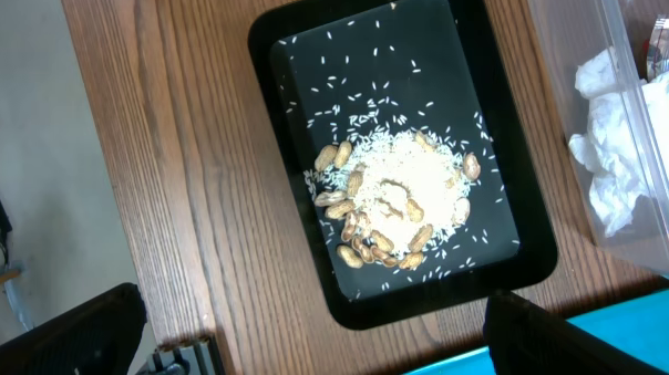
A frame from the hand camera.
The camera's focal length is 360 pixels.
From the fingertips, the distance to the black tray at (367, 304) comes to 25 centimeters.
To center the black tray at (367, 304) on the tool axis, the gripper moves 5 centimeters right and 18 centimeters down.
